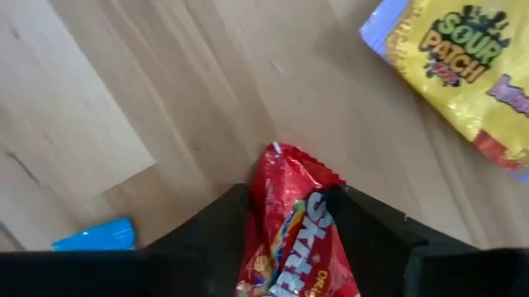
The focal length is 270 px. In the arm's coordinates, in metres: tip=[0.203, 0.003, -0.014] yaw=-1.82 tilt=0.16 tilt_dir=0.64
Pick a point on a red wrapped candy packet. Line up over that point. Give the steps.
Red wrapped candy packet: at (293, 235)
Spot straight below the gripper: (296, 194)
Error right in the picture ~ 0.000 m
Error up in the picture ~ -0.008 m
Picture right, in the arm's axes = (cos(yaw), sin(yaw)) = (cos(-1.82), sin(-1.82)) = (-0.247, -0.969)
Picture up, in the arm's axes = (-sin(yaw), cos(yaw)) = (0.969, -0.247)
Move = error right * picture right + error up * picture up = 0.000 * (-0.247, -0.969) + (-0.008) * (0.969, -0.247) = (-0.008, 0.002) m
Goal = tip + move = (0.203, 0.003) + (-0.008, 0.002) = (0.195, 0.005) m
Length of the move = sqrt((-0.008)**2 + 0.002**2) = 0.008 m
Lined up before the move (within 0.02 m)? 0.008 < 0.02, so yes
